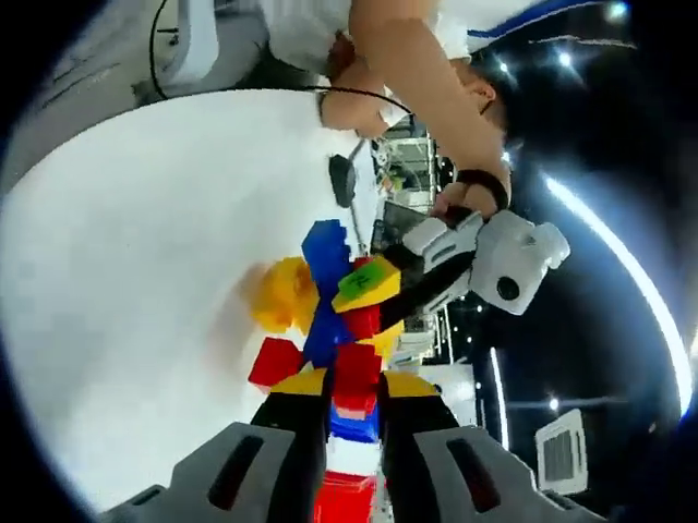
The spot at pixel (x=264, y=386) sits 0.109 metres from the camera.
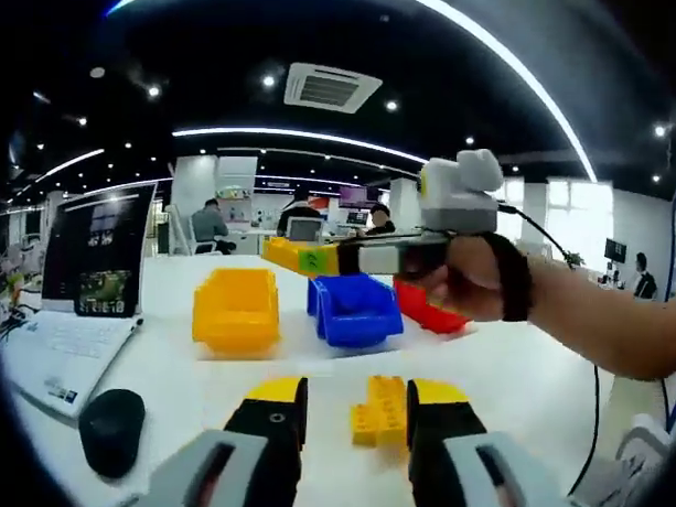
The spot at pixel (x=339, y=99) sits 2.346 metres from the camera.
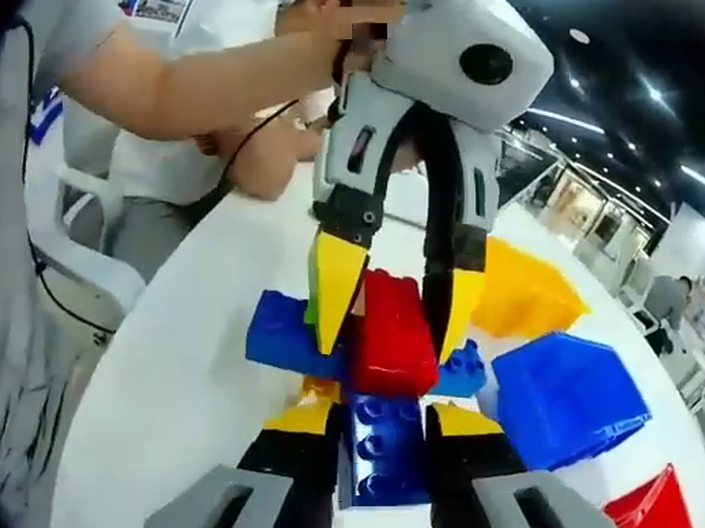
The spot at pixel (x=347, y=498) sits 0.076 metres from the camera.
